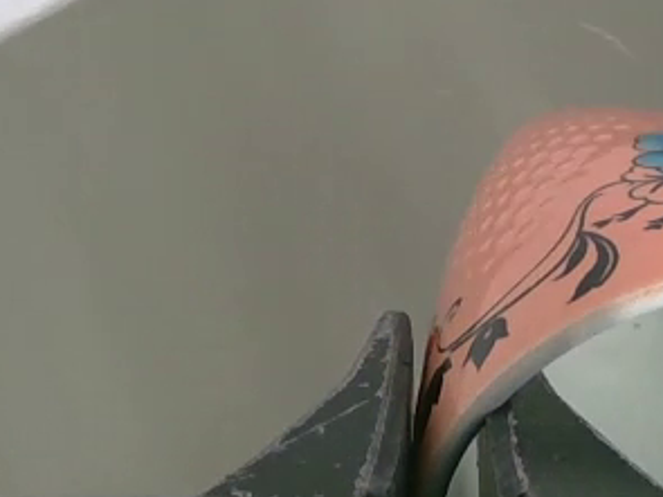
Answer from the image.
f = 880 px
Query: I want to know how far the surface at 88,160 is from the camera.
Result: In this image, the depth of the surface at 88,160 is roughly 49.0 cm.
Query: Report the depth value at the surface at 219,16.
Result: The camera sees the surface at 219,16 at a depth of 47.6 cm.
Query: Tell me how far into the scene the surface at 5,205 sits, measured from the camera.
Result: The camera is separated from the surface at 5,205 by 50.4 cm.
